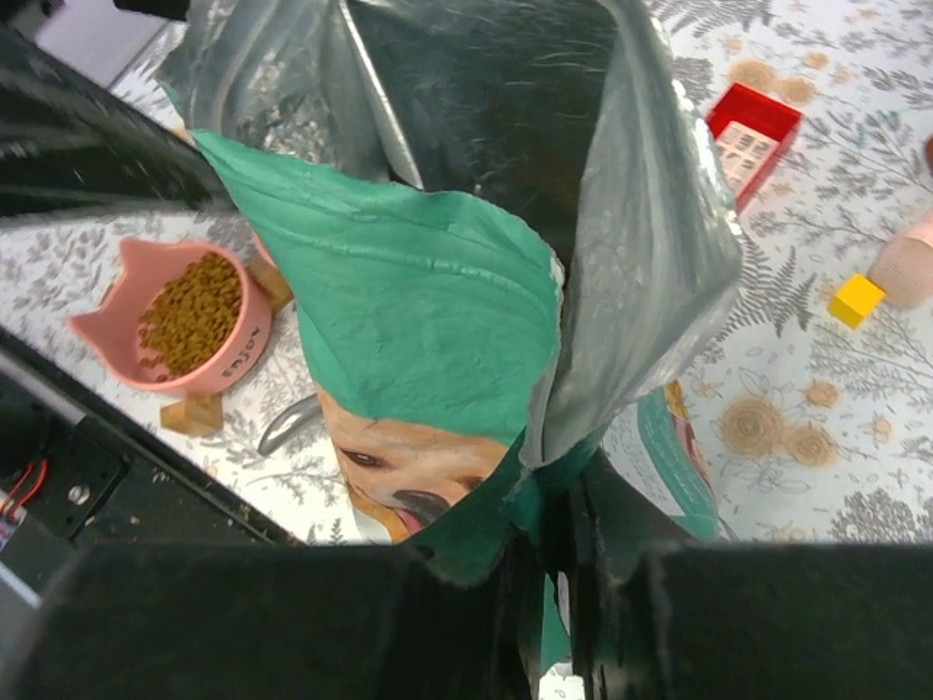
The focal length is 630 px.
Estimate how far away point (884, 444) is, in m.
0.432
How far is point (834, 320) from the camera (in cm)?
46.7
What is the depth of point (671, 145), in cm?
10.3
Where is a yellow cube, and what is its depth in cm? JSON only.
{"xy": [860, 295], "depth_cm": 44.5}
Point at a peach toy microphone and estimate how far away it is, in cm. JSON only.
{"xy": [916, 261], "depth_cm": 43.1}
